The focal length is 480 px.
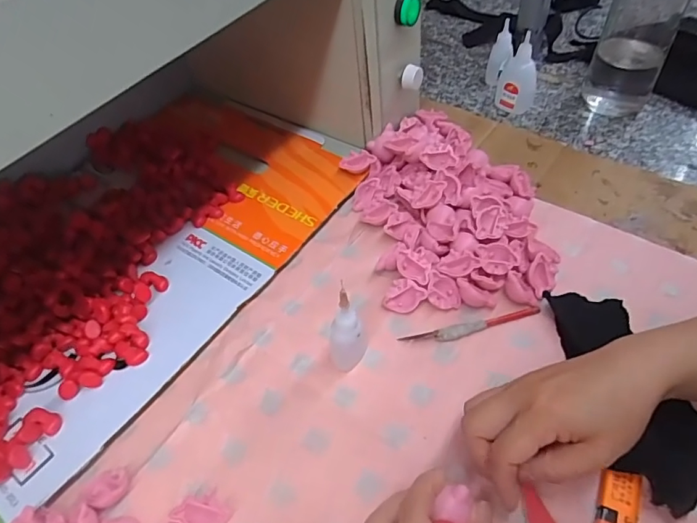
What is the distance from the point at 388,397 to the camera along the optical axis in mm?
376

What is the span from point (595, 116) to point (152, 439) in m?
0.567

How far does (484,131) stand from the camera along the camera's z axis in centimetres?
55.8

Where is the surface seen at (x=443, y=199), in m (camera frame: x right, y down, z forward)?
(0.092, -0.060, 0.466)

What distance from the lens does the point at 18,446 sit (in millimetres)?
345

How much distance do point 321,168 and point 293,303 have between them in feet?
0.544

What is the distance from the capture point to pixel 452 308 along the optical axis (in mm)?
415

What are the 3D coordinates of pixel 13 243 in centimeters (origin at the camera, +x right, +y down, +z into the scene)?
(-32.3, -1.8, 46.6)

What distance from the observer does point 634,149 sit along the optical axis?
52.4 centimetres

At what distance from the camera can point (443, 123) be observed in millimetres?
542

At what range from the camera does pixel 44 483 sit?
34.1 centimetres

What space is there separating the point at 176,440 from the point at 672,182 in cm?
51.8

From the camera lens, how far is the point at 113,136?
56.2 cm

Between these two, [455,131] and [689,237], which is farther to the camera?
[455,131]

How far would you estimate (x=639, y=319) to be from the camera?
39.6 cm

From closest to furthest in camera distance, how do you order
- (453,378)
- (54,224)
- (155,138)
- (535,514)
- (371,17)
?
(535,514)
(453,378)
(371,17)
(54,224)
(155,138)

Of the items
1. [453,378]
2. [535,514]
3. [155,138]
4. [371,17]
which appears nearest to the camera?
[535,514]

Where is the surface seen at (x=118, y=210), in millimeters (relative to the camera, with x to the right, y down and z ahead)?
(-237, -53, 497)

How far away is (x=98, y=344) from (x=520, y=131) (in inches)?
19.19

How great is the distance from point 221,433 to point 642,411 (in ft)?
0.932

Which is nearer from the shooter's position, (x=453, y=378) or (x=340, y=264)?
(x=453, y=378)

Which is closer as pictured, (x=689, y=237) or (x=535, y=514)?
(x=535, y=514)

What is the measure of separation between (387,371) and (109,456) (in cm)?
21.9
